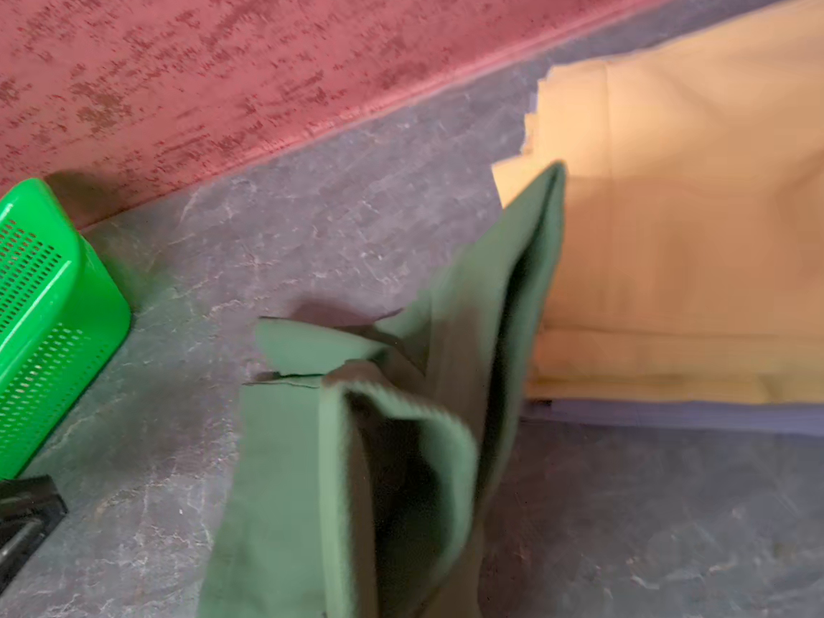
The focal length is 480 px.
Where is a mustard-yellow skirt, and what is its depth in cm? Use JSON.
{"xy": [776, 243], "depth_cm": 21.7}
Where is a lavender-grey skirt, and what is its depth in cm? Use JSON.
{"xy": [753, 421], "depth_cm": 25.2}
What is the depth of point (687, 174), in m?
0.254
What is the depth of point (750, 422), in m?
0.252
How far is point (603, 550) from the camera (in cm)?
26.8
